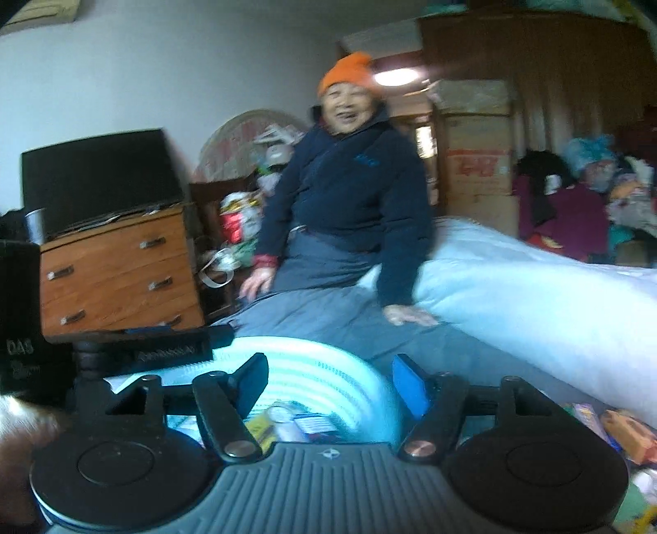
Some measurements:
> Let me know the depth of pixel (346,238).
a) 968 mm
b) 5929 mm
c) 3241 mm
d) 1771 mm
a
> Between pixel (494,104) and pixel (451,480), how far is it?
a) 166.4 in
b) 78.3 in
b
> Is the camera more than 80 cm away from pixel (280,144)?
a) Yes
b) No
a
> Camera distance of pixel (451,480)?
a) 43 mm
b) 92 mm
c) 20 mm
a
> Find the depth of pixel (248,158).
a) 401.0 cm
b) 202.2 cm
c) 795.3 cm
b
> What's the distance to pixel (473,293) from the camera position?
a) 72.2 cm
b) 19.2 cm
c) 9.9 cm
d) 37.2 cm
a
